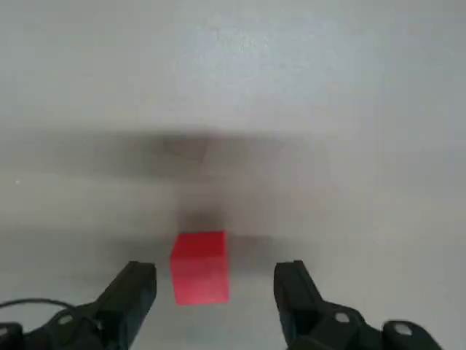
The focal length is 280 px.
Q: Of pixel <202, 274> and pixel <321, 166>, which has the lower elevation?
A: pixel <321, 166>
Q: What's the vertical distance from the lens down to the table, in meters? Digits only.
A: 0.188
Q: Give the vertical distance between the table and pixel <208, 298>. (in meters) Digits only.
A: 0.034
